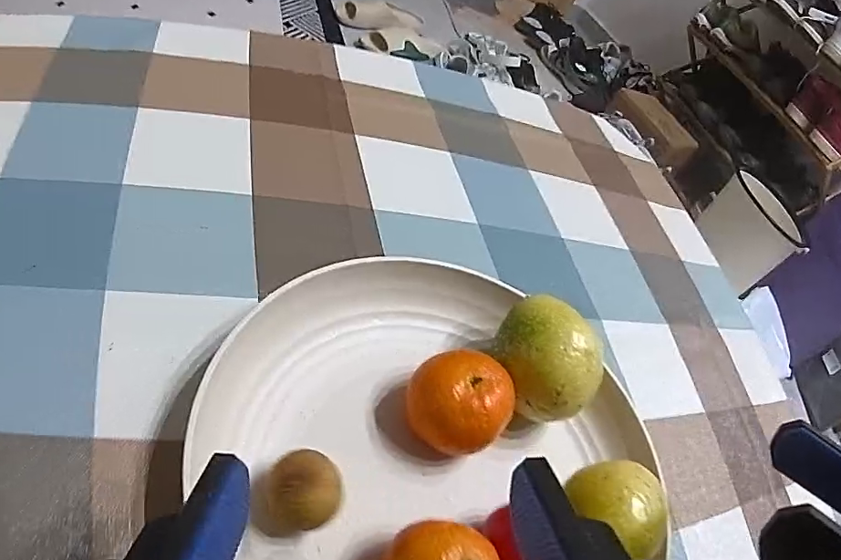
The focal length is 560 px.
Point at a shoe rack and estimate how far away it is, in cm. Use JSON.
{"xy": [805, 51], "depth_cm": 108.4}
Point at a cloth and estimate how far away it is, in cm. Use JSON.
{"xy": [49, 224], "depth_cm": 21.7}
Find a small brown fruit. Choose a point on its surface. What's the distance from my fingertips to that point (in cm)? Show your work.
Where the fingertips would meet: pixel (381, 468), depth: about 13.1 cm
Small brown fruit: pixel (304, 491), depth: about 16.7 cm
Ahead = object depth - fingertip depth = 16.7 - 13.1 = 3.6 cm
Right of the fingertips: about -2.4 cm
Down from the fingertips: about 1.8 cm
Straight-line distance = sqrt(ahead^2 + right^2 + down^2) = sqrt(3.6^2 + (-2.4)^2 + 1.8^2) = 4.7 cm
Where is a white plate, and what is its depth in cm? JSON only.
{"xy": [296, 333], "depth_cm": 21.4}
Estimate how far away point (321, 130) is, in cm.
32.1
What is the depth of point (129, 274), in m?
0.219
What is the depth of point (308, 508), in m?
0.166
